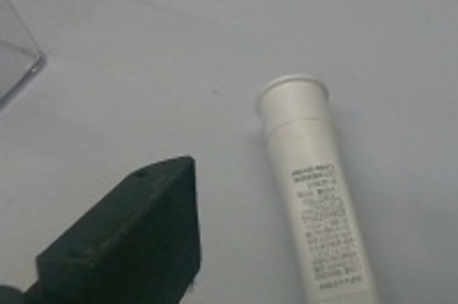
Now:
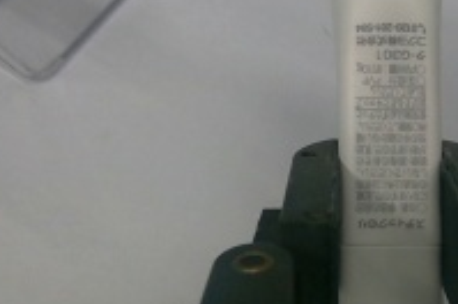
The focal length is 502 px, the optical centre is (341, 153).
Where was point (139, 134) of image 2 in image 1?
[43, 197]
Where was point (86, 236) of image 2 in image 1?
out of view
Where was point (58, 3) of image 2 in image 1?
out of view
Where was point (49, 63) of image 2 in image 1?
out of view
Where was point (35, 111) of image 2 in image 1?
out of view
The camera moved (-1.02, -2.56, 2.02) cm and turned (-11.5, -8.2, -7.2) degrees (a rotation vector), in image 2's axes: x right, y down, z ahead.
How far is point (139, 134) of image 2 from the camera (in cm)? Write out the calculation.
In image 1: (43, 197)
Lens distortion: small
Corrected for the turn = (43, 197) rotated by (11.5, 8.2, 7.2) degrees = (134, 65)
Disparity in y = 65 - 134 = -69 px
Pixels from centre = 65 - 153 = -88 px
Depth = (focal length * move down - pixels from centre * move ahead) / disparity = (502 * (-2.56) - (-88) * 2.02) / (-69) = (-1285.12 - (-177.76)) / (-69) = -1107.36 / (-69) = 16.0 cm
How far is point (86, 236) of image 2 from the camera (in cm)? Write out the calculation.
In image 1: out of view, so can't triangulate
Depth by eye ≈ 15.0 cm
